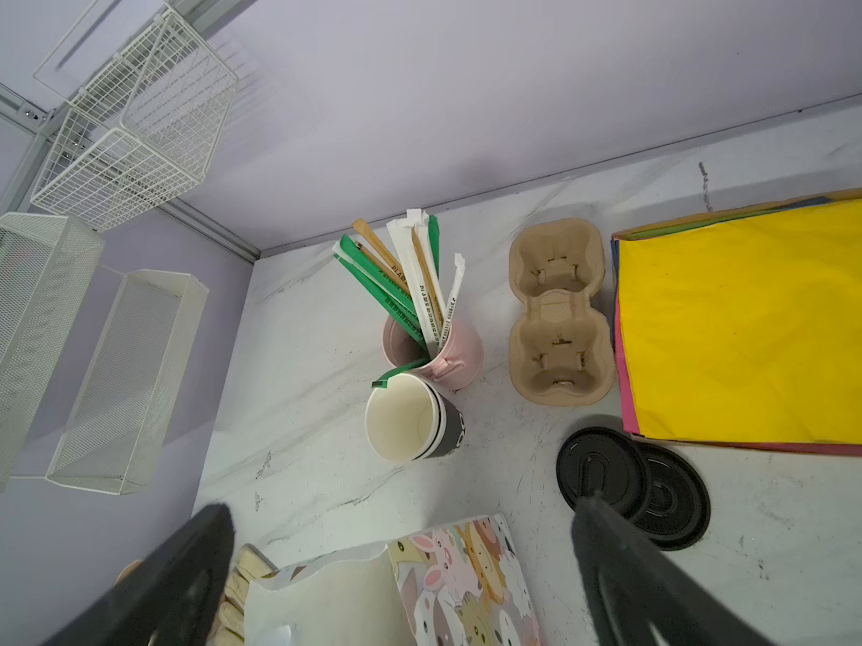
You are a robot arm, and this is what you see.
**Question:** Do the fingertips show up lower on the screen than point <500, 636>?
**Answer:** nope

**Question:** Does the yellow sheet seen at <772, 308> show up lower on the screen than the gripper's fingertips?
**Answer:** nope

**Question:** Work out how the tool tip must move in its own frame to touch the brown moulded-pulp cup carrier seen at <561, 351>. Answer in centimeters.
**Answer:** right: 19.3 cm, down: 14.2 cm and forward: 31.1 cm

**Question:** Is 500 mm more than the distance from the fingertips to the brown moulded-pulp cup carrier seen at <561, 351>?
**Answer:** yep

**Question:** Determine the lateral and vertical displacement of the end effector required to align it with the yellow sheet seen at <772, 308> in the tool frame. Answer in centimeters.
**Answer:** right: 33.1 cm and down: 5.1 cm

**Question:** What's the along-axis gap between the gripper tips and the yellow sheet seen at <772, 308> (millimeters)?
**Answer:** about 231 mm

